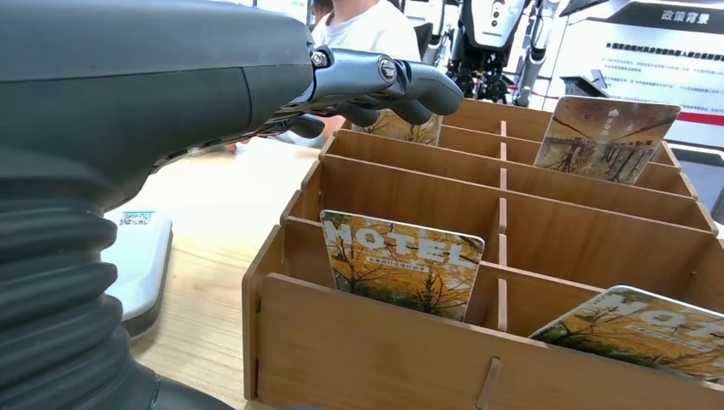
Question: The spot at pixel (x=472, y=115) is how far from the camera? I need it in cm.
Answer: 24.7 cm

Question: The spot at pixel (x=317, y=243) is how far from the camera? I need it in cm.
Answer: 17.1 cm

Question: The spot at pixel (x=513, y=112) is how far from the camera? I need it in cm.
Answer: 24.2 cm

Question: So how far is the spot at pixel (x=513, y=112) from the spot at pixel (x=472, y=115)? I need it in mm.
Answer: 26 mm

